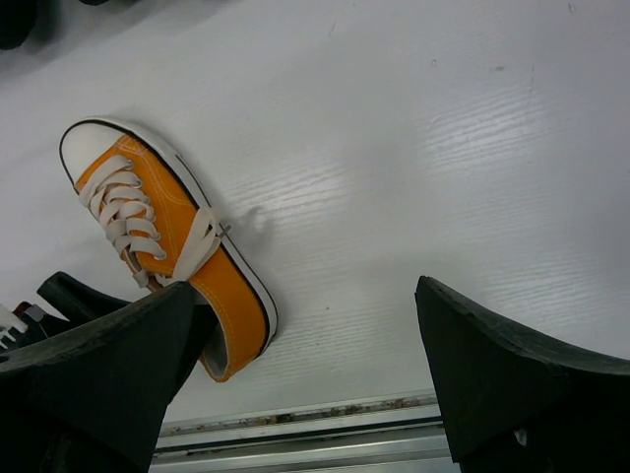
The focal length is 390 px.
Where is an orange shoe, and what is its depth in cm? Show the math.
Position in the image: (134, 182)
Edge pixels: (129, 267), (211, 209)
Size in the image = √((211 − 129)² + (267 − 209)²) = 100 px
Physical size ≈ 7.0 cm
Depth = focal length × physical size / size in the image = 390 × 7.0 / 100 = 27.3 cm
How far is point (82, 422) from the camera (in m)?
0.080
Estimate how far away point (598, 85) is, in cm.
25.2
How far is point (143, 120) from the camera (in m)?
0.341
